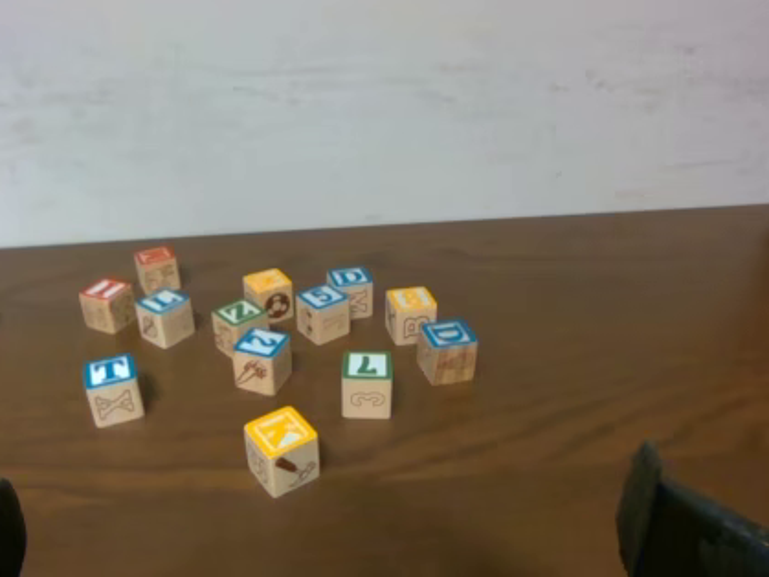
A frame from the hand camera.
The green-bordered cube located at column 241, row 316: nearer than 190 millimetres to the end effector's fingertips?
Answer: nope
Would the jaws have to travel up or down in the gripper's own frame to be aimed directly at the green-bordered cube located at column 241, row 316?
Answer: down
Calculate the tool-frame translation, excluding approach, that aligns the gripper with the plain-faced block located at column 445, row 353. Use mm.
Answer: right by 80 millimetres and down by 107 millimetres
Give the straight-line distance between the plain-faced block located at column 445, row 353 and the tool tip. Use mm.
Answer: 296 millimetres
